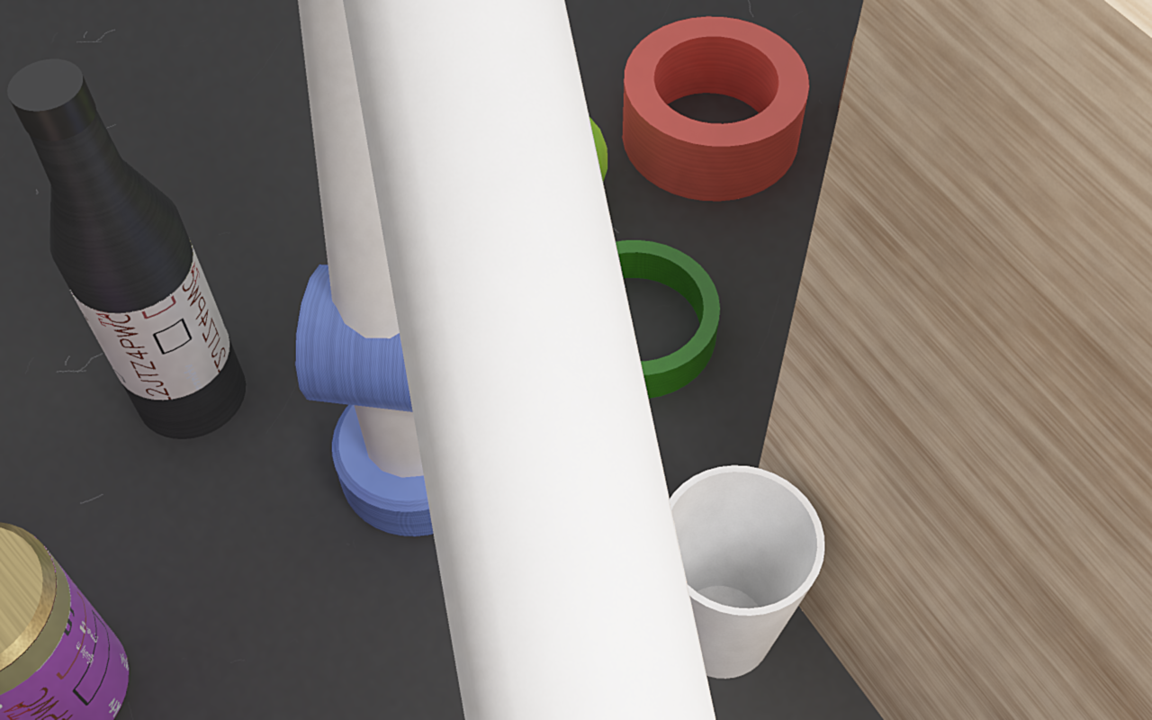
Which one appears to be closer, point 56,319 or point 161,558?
point 161,558

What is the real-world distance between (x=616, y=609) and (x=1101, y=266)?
179 mm

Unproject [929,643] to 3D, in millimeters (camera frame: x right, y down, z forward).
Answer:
(145, 116, 523)

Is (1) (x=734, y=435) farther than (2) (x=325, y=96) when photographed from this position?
Yes

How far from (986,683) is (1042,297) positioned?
0.648ft

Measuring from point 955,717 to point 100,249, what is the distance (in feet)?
1.381

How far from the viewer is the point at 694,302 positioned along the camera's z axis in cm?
73.3

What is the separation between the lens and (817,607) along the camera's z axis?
614mm

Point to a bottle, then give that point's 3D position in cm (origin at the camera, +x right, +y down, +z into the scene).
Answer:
[128, 262], at (-20.2, -4.4, 57.4)

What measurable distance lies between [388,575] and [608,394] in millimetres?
426

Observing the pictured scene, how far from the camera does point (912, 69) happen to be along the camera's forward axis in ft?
1.203

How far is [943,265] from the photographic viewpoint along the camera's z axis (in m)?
0.396

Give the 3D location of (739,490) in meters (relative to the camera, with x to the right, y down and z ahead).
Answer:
(0.073, 0.059, 0.573)

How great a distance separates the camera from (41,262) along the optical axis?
2.498 feet

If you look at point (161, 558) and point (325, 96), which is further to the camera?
point (161, 558)

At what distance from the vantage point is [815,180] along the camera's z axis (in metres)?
0.793

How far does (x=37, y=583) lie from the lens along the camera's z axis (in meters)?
0.525

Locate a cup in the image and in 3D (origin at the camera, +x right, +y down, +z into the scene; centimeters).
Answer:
[744, 561], at (8.1, 9.7, 61.4)

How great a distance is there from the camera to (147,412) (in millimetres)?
675
